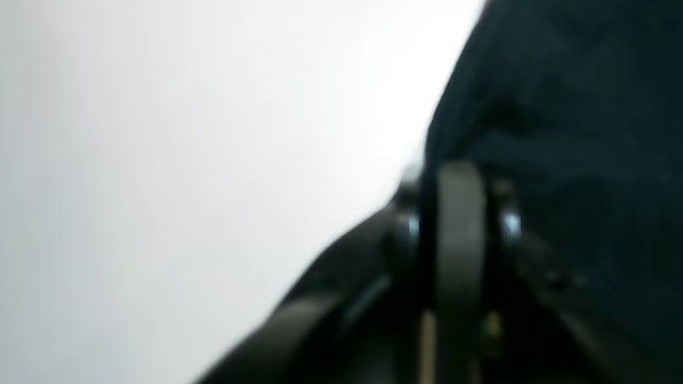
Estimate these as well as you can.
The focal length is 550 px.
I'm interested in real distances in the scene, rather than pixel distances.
Operator: What is the Euclidean distance between the point at (38, 254) and the point at (241, 80)? Roughly is fine. Reply in plain English.
Robot: Straight-line distance, the point at (38, 254) to the point at (241, 80): 8 centimeters.
Operator: Not the pixel distance, the real one: how far is the point at (31, 52) from the point at (113, 34)? Roughly is fine. Reply in plain English.
Robot: The distance from the point at (31, 52) to the point at (113, 34) is 3 centimeters.
Operator: Estimate the true distance between the point at (265, 38) and the point at (91, 253). Roughly is fine. Reply in plain English.
Robot: In the real scene, the point at (265, 38) and the point at (91, 253) are separated by 9 centimeters, point to point.
Operator: Compute the depth of the point at (38, 254) in camera coordinates. Roughly is fine. Reply in plain English.
Robot: The point at (38, 254) sits 18 centimeters from the camera.
Operator: Judge whether the point at (198, 253) lies more than 42 centimeters away from the camera. Return a boolean.
Robot: false
